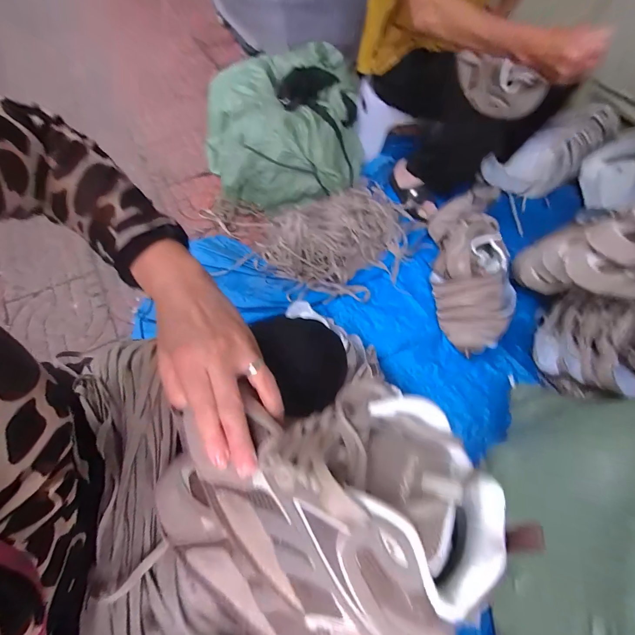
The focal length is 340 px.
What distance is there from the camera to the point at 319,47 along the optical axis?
3.725 feet

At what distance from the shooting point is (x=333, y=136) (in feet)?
3.469

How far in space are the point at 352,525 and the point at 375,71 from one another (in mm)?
1122

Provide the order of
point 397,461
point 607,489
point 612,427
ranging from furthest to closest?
point 612,427 → point 607,489 → point 397,461

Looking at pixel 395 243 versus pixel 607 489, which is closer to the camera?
pixel 607 489

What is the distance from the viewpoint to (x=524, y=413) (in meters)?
0.627

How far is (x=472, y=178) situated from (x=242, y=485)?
1.185 meters

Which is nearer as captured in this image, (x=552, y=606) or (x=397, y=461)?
(x=397, y=461)

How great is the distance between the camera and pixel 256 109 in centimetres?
100.0

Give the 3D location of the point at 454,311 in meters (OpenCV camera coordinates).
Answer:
(0.331, -0.014, 0.822)

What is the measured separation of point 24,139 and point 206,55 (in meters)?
2.049

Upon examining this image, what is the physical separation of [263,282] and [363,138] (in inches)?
25.09

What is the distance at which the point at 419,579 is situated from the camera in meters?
0.179

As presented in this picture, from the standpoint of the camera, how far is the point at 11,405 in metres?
0.200

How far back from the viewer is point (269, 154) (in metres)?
0.999

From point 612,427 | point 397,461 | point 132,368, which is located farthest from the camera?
point 612,427

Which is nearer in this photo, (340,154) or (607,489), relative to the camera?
(607,489)

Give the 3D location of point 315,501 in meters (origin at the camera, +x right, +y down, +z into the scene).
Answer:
(-0.002, 0.116, 0.214)

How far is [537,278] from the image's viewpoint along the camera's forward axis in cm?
79.8

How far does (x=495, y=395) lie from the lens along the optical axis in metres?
0.804

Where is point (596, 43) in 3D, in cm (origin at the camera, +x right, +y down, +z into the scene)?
(40.6, -39.8, 49.3)

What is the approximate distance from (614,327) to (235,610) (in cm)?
78.4

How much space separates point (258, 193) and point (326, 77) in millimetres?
462
